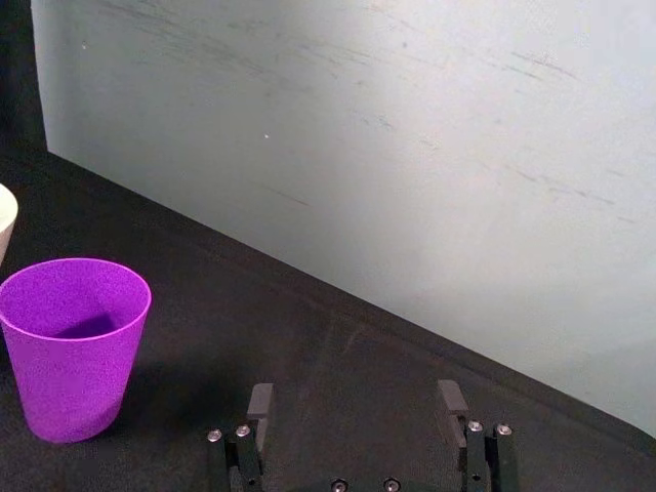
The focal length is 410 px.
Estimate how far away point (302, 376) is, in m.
0.319
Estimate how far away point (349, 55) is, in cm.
62.9
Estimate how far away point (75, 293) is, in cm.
21.9
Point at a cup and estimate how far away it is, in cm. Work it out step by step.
Location: (74, 313)
Edge pixels: (75, 258), (75, 441)
Size in pixels = 441 - 258 = 183 px
Actual size ≈ 9.8 cm
Depth = focal length · actual size / size in pixels = 410 · 9.8 / 183 = 22.0 cm
